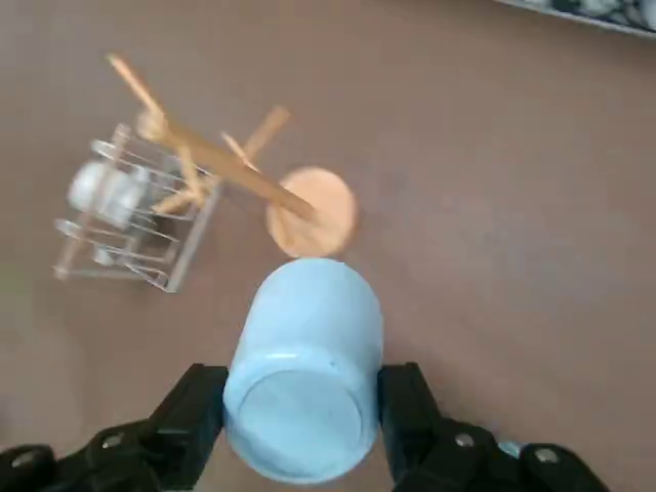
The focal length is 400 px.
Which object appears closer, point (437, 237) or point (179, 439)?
point (179, 439)

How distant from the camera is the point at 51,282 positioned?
0.84 metres

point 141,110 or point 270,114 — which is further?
point 141,110

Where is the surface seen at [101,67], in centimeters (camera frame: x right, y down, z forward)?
(-51.0, -40.8, 87.5)

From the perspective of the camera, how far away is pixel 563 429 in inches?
19.34

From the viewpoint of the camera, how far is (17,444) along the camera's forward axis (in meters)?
0.81

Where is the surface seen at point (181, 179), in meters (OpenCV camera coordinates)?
(-0.279, -0.132, 0.740)

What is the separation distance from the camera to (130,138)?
812mm

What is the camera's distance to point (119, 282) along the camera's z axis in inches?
30.52

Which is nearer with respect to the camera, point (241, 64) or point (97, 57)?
point (241, 64)

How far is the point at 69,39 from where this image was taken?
92.5 cm

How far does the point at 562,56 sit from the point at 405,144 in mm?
242

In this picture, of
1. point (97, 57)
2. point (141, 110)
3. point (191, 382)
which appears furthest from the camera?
point (97, 57)

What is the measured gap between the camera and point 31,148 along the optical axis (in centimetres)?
92.4

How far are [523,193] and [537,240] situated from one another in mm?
68

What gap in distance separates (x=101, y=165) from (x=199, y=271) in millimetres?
232

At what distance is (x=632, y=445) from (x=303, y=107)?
2.168ft

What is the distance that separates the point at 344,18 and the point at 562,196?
0.46 m

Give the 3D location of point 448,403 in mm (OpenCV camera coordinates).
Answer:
(161, 210, 541)

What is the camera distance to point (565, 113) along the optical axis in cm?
53.7

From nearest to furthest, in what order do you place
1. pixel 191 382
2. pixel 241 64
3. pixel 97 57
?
pixel 191 382
pixel 241 64
pixel 97 57

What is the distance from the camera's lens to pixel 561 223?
0.52m

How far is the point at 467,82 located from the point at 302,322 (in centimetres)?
57.5
